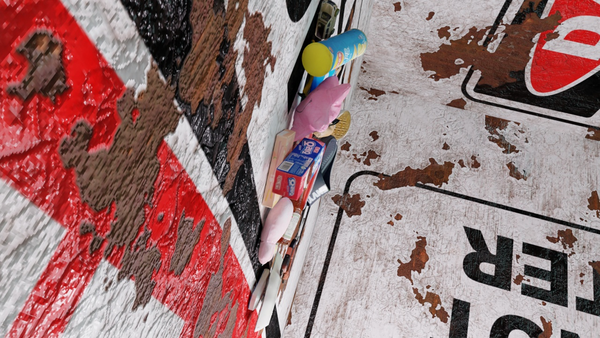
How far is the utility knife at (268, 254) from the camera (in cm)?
116.8
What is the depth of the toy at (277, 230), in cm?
99.5
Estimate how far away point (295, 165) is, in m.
0.885
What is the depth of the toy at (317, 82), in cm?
124.7
